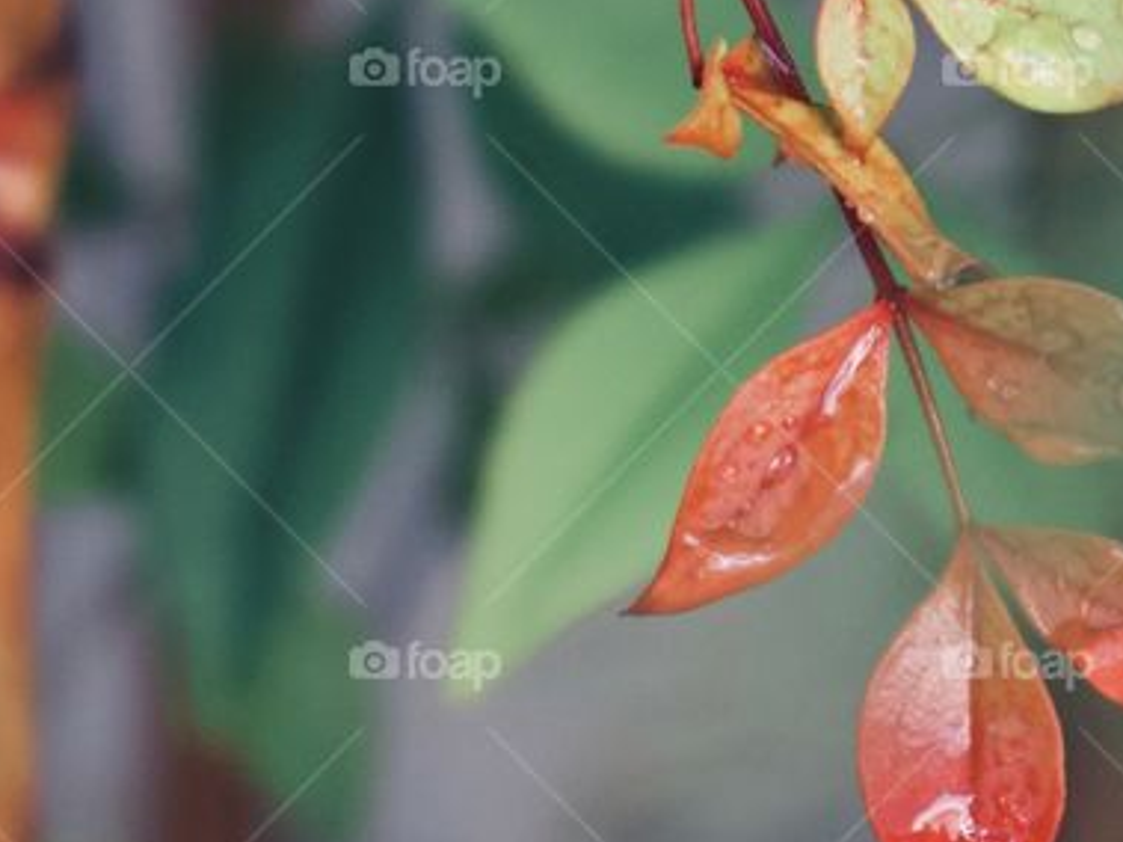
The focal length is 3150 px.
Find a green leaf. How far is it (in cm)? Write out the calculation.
Location: (280, 345)
Edges: (208, 707), (333, 48)
Apparent size = sqrt((333 - 208)^2 + (707 - 48)^2) = 671 px
True size: about 6.3 cm
Distance from the camera = focal length * true size / apparent size = 3150 * 6.3 / 671 = 29.6 cm
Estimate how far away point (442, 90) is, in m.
0.295
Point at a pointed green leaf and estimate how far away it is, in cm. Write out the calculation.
Location: (623, 431)
Edges: (469, 644), (801, 217)
Apparent size = sqrt((801 - 469)^2 + (644 - 217)^2) = 541 px
True size: about 5.0 cm
Distance from the camera = focal length * true size / apparent size = 3150 * 5.0 / 541 = 29.1 cm
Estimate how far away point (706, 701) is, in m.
0.297
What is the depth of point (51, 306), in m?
0.296
